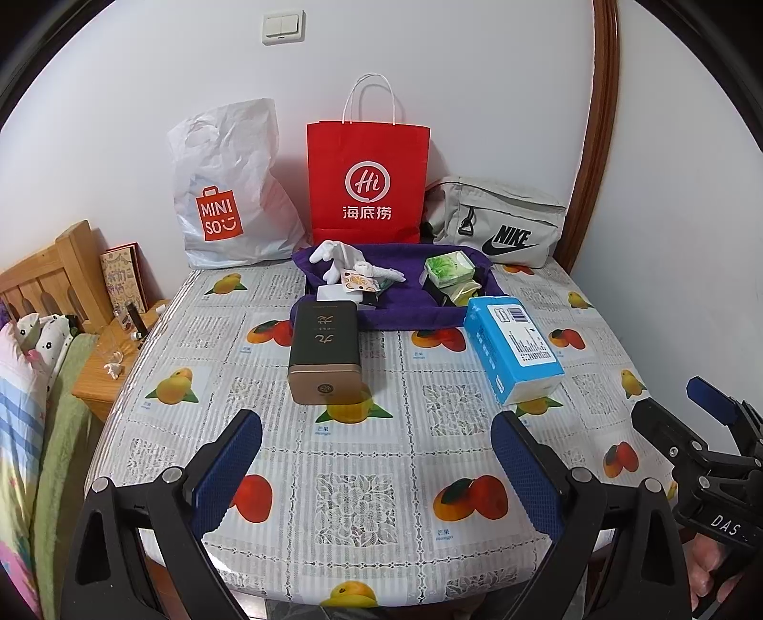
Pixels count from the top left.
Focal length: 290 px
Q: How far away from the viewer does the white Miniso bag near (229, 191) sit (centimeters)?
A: About 41.1 centimeters
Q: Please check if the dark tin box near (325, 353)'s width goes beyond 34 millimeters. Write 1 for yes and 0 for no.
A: 1
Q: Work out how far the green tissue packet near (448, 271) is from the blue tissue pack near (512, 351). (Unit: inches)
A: About 7.6 inches
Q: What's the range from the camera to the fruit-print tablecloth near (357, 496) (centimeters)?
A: About 26.1 centimeters
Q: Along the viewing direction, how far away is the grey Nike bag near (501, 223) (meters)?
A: About 0.560 meters
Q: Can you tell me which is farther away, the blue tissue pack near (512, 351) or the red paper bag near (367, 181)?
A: The red paper bag
